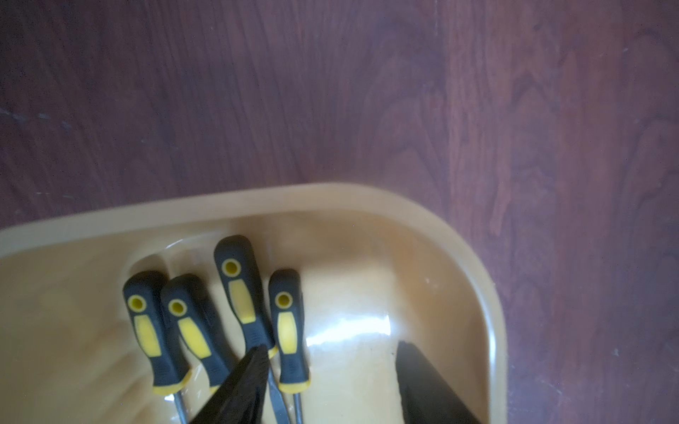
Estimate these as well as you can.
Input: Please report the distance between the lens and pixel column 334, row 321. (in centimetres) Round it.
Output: Roughly 14 cm from the viewpoint.
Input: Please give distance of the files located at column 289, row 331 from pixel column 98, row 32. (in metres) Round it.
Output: Around 0.16 m, point to point.
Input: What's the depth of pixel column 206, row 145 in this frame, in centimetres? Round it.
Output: That's 12 cm.
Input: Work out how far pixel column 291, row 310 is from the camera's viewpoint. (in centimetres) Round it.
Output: About 12 cm.
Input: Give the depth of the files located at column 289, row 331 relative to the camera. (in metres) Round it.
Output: I'd say 0.12 m.
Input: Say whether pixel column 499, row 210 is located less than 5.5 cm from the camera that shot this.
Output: no
